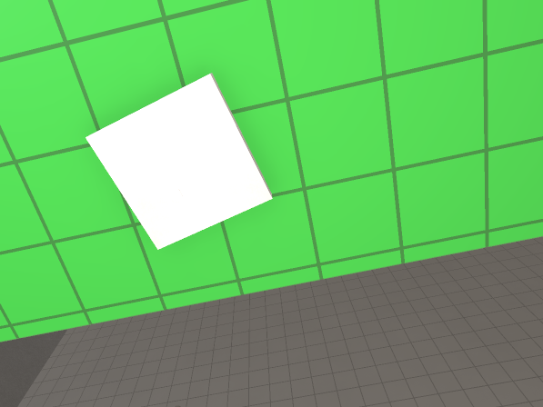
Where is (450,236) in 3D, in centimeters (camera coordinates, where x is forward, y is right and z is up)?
(26.6, 11.8, -2.2)

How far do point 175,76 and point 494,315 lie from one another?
0.451m

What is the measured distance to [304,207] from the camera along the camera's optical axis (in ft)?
0.831

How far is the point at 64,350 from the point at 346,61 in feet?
1.892

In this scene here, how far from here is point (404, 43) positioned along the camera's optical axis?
0.219 metres

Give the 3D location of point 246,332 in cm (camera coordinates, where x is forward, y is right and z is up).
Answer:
(53.1, -3.5, -17.3)

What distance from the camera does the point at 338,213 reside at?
25.6 centimetres

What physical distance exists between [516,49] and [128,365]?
52.9cm

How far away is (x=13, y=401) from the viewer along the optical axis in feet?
3.609

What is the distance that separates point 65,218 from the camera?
248mm

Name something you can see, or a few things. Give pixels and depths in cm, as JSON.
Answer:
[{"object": "tile", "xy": [182, 163], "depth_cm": 22.9}]

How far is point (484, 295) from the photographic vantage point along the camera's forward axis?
50.6 centimetres

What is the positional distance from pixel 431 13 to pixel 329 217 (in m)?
0.129

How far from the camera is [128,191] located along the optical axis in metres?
0.234

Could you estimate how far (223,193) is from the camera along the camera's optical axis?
237 mm
